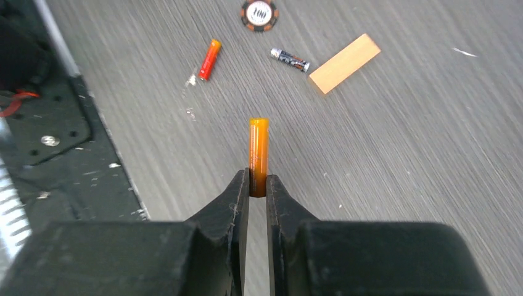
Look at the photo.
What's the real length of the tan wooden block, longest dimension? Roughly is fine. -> End to end, the tan wooden block spans about 8 cm.
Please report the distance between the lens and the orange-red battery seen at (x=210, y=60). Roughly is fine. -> In camera coordinates, the orange-red battery seen at (x=210, y=60) has a depth of 27 cm.
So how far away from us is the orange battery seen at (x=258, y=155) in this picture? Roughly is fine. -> The estimated depth of the orange battery seen at (x=258, y=155) from the camera is 14 cm.
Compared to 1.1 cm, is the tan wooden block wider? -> Yes.
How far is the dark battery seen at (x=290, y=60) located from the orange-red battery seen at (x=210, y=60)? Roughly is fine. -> The straight-line distance between the dark battery seen at (x=290, y=60) and the orange-red battery seen at (x=210, y=60) is 8 cm.
